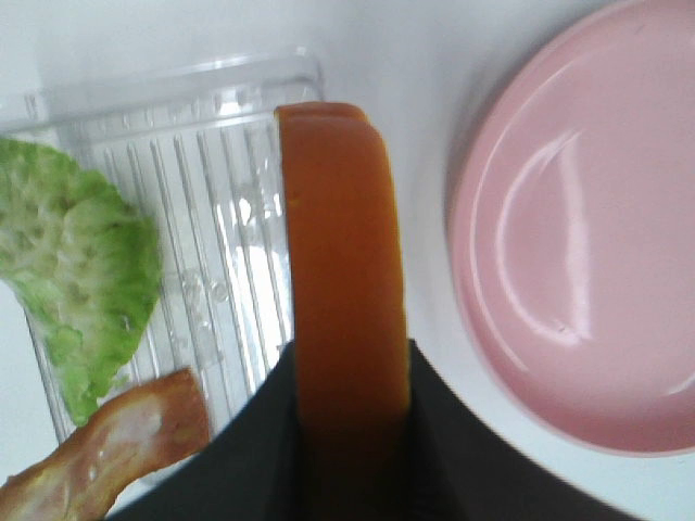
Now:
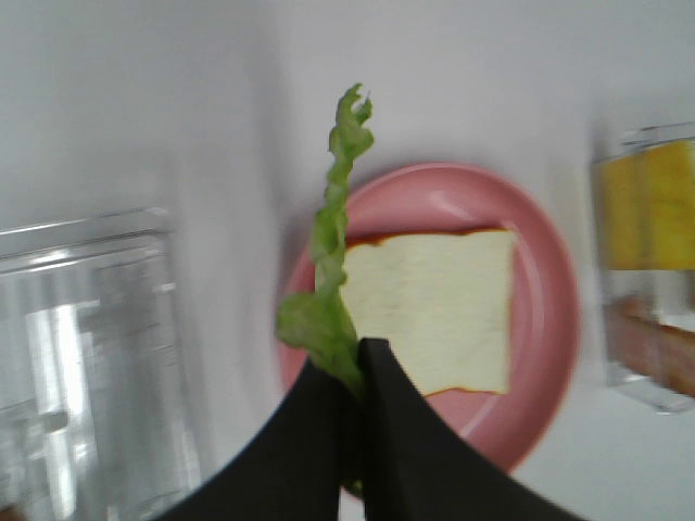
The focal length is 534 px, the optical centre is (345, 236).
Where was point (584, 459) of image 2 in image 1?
out of view
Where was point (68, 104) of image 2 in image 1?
out of view
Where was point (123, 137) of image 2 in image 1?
out of view
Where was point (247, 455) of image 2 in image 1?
on the gripper
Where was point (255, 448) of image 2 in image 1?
on the gripper
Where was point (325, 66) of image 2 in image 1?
out of view
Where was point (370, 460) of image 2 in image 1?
on the gripper
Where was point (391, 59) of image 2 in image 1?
out of view
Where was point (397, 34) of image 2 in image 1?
out of view
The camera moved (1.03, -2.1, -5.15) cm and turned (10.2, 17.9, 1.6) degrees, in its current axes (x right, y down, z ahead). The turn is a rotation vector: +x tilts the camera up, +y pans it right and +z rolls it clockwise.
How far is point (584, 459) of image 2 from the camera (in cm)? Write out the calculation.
Same point in image 1: out of view, so can't triangulate
Depth ~ 40.7 cm
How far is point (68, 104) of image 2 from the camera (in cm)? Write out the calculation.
Same point in image 1: out of view, so can't triangulate
Depth ~ 28.7 cm
